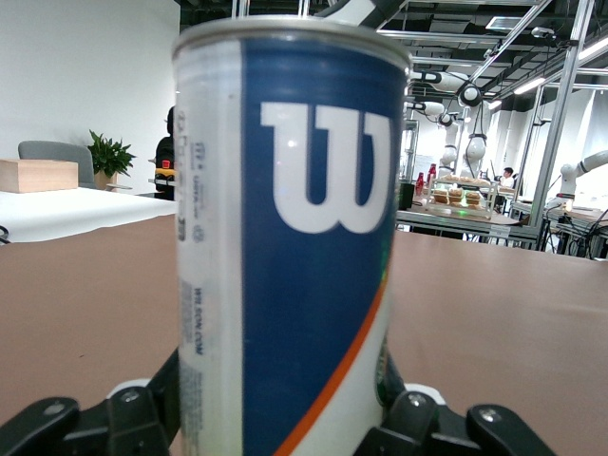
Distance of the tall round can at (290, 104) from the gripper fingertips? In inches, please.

approx. 4.9 inches

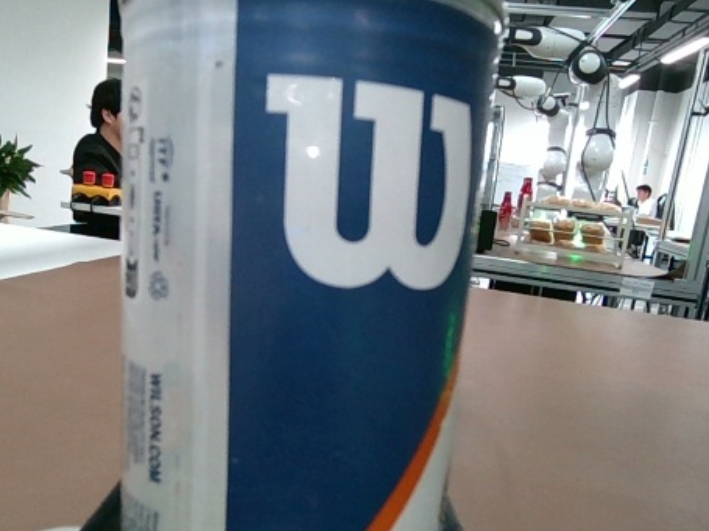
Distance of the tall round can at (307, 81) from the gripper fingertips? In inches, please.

approx. 5.0 inches

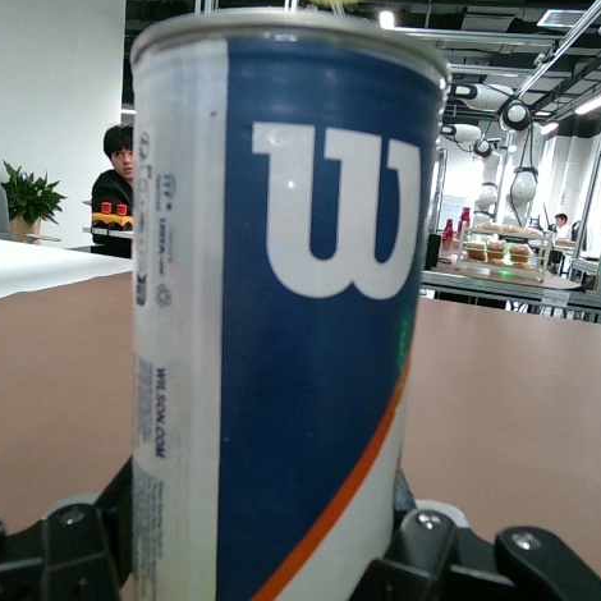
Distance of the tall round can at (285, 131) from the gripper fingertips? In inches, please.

approx. 4.9 inches

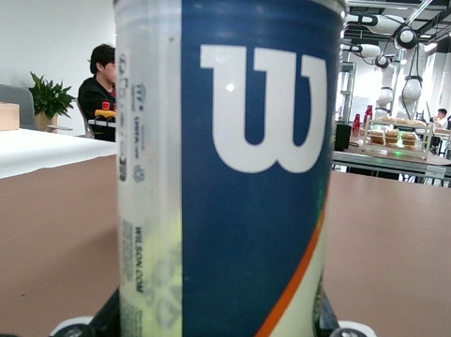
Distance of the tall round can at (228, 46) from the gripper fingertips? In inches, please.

approx. 4.9 inches

